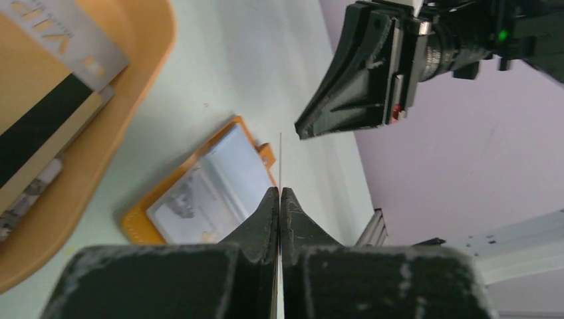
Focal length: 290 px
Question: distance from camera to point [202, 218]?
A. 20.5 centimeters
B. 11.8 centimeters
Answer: A

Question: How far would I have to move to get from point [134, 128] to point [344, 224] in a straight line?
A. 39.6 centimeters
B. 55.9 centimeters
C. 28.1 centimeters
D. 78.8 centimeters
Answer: A

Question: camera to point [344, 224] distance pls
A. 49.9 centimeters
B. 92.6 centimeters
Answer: A

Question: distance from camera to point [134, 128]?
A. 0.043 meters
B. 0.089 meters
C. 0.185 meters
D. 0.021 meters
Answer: C

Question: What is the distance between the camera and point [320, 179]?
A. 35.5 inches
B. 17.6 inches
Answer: B

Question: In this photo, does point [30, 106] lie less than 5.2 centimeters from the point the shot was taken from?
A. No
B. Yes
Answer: A

